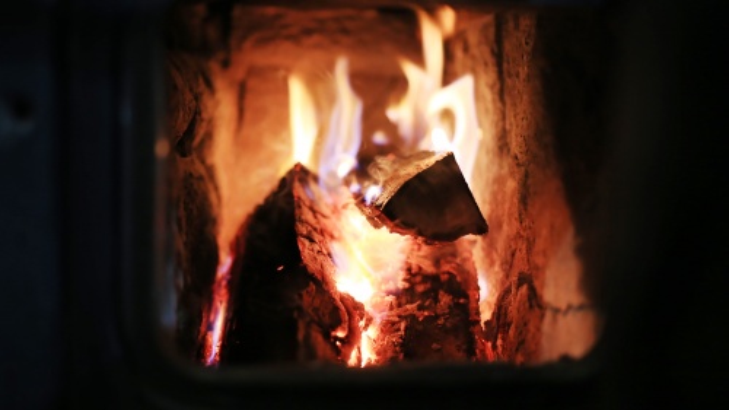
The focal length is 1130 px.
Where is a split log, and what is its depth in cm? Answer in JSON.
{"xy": [289, 283], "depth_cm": 97.2}
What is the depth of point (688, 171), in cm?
78.0
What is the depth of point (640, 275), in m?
0.777
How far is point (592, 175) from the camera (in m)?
0.813
